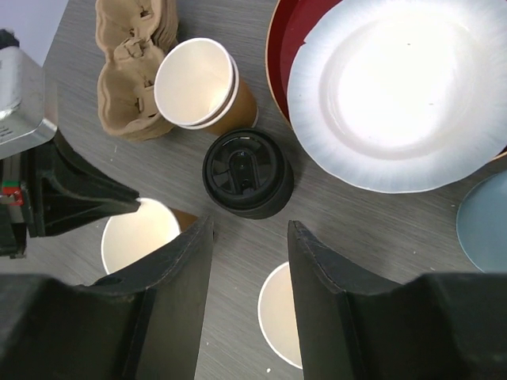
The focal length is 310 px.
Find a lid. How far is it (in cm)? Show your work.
Position in the image: (243, 168)
Opposite edges: (213, 198), (272, 140)
Apparent span = √((272 - 213)² + (198 - 140)²) = 83 px
True span ≈ 8.3 cm
Distance = focal length · true span / apparent span = 310 · 8.3 / 83 = 31.0 cm
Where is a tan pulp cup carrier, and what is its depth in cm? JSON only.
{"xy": [136, 29], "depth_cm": 42.6}
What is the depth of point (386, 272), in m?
0.312
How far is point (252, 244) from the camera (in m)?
0.368
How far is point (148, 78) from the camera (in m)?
0.404
